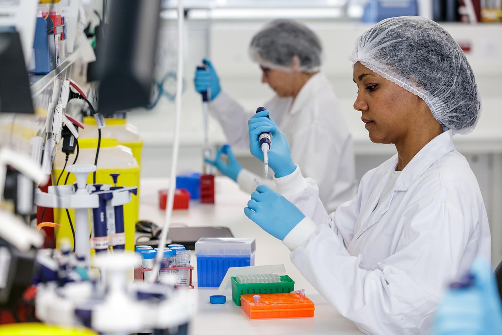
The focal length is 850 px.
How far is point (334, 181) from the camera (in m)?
3.442
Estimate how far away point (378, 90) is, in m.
2.202
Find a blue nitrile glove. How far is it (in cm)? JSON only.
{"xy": [276, 147], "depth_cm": 233.7}
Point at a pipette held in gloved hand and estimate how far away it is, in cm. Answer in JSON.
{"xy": [265, 143], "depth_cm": 227.3}
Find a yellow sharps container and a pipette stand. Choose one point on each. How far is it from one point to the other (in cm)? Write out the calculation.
Yellow sharps container: pixel (105, 167), depth: about 232.2 cm
Pipette stand: pixel (79, 203), depth: about 184.9 cm
Difference in the image plane: about 8.1 cm
Depth difference = 232.2 - 184.9 = 47.3 cm
Total distance = sqrt(difference in the image plane^2 + depth difference^2) = sqrt(8.1^2 + 47.3^2) = 48.0 cm
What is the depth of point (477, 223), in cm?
205.5
